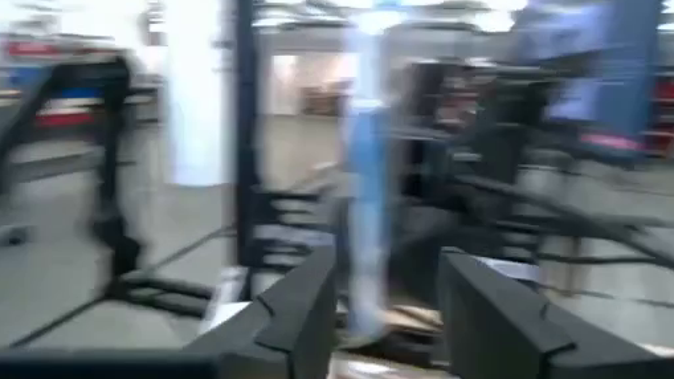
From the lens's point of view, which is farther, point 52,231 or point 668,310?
point 52,231

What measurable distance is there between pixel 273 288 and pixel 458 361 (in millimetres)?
42

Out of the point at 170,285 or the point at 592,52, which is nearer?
the point at 170,285

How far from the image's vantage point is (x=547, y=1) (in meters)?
1.093

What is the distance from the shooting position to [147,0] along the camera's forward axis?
15.319ft

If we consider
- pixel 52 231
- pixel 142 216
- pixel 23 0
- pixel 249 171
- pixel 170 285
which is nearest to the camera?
pixel 249 171

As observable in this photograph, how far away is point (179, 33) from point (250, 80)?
151.22 inches

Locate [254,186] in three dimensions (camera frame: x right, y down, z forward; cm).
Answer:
(-11.9, -0.5, 62.7)

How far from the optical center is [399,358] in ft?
2.030

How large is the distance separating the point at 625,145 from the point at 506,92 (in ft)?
1.424

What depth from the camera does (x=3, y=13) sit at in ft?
14.391

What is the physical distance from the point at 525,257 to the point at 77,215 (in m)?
4.018

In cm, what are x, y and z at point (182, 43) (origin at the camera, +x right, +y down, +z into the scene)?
(-143.2, -135.3, 399.9)

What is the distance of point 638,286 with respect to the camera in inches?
112.46

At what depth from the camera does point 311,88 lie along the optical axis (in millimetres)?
5179

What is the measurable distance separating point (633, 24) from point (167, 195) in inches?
165.59

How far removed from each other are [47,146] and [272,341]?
4634 millimetres

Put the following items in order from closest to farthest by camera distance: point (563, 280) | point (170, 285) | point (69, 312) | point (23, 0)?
point (170, 285) < point (563, 280) < point (69, 312) < point (23, 0)

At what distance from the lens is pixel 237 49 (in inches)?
22.98

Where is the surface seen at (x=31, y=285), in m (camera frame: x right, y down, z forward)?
(-1.734, 0.545, 2.463)

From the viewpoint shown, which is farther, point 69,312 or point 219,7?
point 219,7

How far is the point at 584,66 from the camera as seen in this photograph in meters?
0.901

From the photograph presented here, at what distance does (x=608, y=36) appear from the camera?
2.670ft
